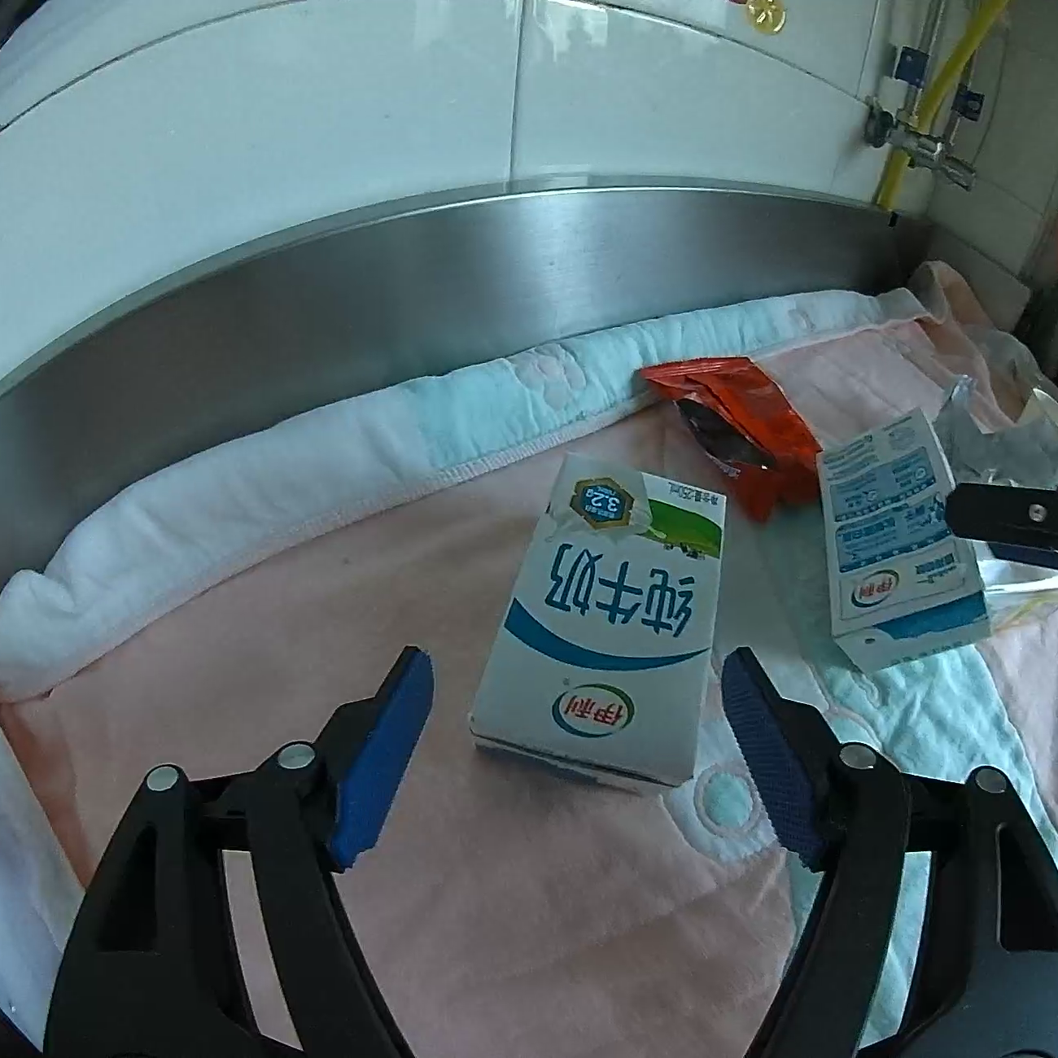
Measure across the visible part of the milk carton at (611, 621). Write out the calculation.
Actual span ≈ 6.3 cm
Endpoints: (511, 595), (712, 647)
Apparent span = √((712 - 511)² + (647 - 595)²) = 208 px
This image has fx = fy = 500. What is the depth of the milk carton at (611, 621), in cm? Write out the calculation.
Distance = focal length × actual span / apparent span = 500 × 6.3 / 208 = 15.1 cm
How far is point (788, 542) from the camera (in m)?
0.230
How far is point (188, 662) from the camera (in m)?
0.155
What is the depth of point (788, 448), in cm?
24.2
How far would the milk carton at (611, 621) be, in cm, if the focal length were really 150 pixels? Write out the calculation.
Distance = focal length × actual span / apparent span = 150 × 6.3 / 208 = 4.5 cm
